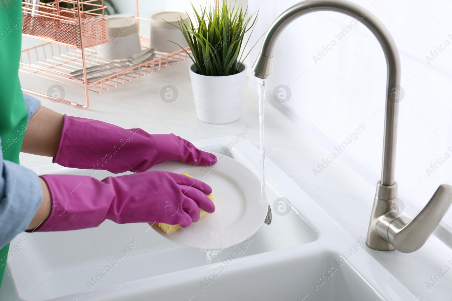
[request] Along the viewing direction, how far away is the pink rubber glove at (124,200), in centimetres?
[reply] 88.0 centimetres.
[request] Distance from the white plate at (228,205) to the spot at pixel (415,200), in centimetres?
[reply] 31.9 centimetres.
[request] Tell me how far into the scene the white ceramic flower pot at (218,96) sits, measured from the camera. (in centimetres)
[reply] 131.8 centimetres.
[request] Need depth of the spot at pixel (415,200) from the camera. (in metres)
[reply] 1.046 metres.
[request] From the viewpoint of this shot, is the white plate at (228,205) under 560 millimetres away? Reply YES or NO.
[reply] NO.
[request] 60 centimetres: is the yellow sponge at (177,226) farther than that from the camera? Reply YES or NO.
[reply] YES.
